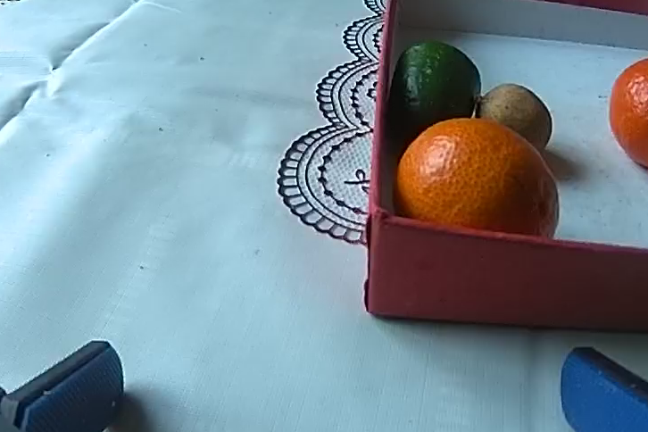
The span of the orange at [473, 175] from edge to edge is 1.5 in.
